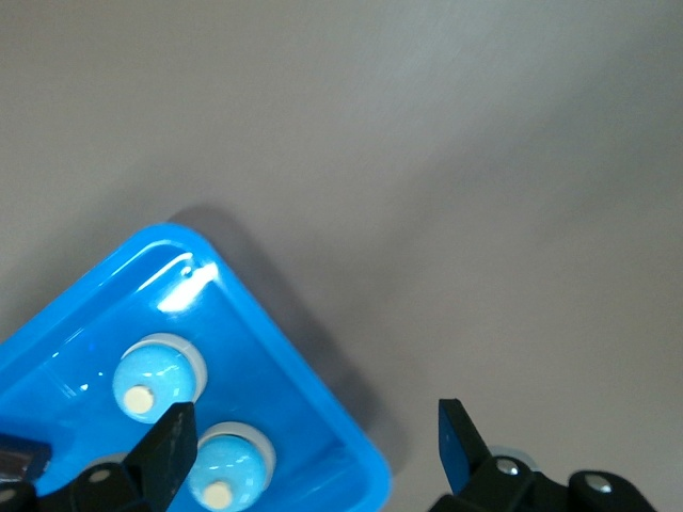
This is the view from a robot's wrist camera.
Depth-wise, which is further back, the spot at (314, 50) or the spot at (382, 373)?
the spot at (382, 373)
Calculate the distance from the spot at (282, 60) to the spot at (280, 230).
0.115 m
How far away from the viewer does the spot at (307, 492) sit?
0.334 m
Give me the depth of the spot at (107, 76).
0.280 m
What depth would a depth sensor at the camera report for the spot at (280, 230)?
0.296 m
how far away is the spot at (282, 60) from the camera in this shot
0.273 m
what is distance of the spot at (244, 144) to the camera
0.285 m
How far do you reckon the spot at (107, 76) is from the spot at (382, 373)?
0.288 m
